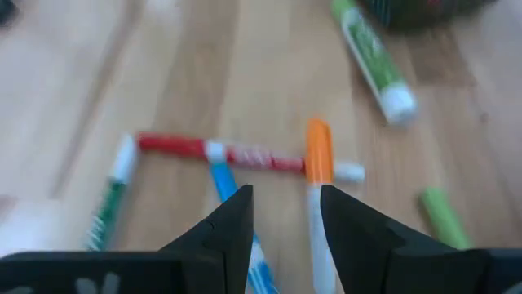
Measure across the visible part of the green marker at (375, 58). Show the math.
Physical span ~ 1.9 cm
Edges: (359, 66), (386, 53)
Span in pixels = sqrt((386 - 359)**2 + (66 - 53)**2) = 30 px
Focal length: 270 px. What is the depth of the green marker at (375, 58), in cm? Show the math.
Depth = focal length * physical span / span in pixels = 270 * 1.9 / 30 = 17.1 cm
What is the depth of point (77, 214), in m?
0.15
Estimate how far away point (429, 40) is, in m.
0.20
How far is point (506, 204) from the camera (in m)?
0.14
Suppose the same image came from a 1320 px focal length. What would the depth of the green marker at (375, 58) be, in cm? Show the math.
Depth = focal length * physical span / span in pixels = 1320 * 1.9 / 30 = 83.6 cm
